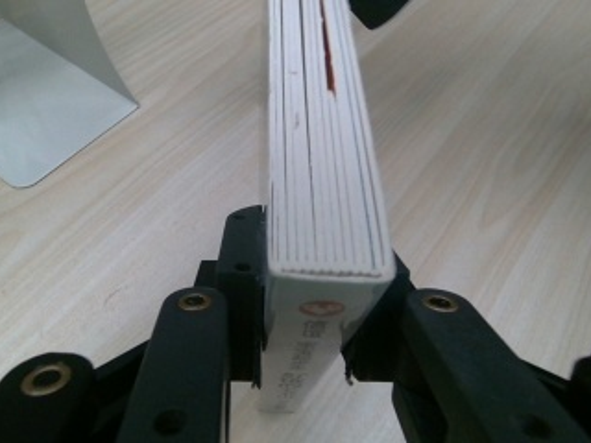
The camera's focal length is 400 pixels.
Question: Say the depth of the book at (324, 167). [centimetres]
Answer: 7.2 cm

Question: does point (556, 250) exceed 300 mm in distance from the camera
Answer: No

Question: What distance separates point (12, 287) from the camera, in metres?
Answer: 0.171 m

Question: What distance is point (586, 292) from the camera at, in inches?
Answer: 8.2 in

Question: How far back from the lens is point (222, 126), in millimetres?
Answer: 238 mm

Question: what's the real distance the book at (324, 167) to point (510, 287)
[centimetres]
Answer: 17.2 cm

